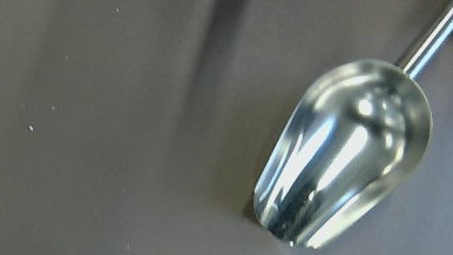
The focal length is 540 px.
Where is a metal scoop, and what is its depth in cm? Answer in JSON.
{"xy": [355, 136], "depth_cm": 41.1}
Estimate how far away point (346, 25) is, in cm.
44.9
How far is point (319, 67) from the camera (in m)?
0.44
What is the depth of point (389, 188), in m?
0.41
